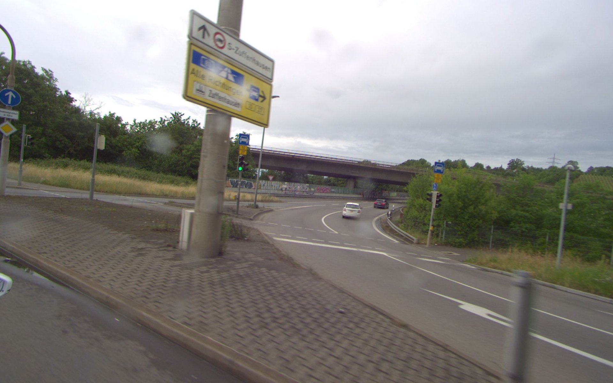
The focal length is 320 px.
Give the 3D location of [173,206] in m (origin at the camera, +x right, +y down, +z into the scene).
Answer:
(-7.52, 0.34, 17.69)

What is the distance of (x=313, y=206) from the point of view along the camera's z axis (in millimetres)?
37916

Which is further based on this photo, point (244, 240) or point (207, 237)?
point (244, 240)

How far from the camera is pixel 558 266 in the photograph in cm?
1166

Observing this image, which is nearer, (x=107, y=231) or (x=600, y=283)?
(x=107, y=231)

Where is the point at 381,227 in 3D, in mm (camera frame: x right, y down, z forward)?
(6219, 2218, 26793)

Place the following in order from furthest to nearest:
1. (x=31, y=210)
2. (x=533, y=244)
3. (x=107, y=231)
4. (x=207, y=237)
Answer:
(x=533, y=244) → (x=31, y=210) → (x=107, y=231) → (x=207, y=237)

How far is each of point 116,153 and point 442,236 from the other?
137 feet

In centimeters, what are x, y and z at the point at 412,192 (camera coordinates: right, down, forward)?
(797, -57, 2394)

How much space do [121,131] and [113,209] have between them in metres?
37.5

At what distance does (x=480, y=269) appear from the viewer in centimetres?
1250

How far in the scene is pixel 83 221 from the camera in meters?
8.32

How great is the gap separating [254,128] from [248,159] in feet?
142

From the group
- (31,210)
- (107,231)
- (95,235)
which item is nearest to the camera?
(95,235)

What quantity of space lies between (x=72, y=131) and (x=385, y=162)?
6338 cm

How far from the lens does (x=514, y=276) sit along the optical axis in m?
11.5

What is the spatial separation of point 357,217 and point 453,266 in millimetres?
17182

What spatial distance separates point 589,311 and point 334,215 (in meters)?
23.7

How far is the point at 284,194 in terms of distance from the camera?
58.0m

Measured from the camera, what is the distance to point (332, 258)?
9.25 m

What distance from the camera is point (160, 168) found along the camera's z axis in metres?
43.4

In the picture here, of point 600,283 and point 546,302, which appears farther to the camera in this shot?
point 600,283

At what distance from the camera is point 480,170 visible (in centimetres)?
1846
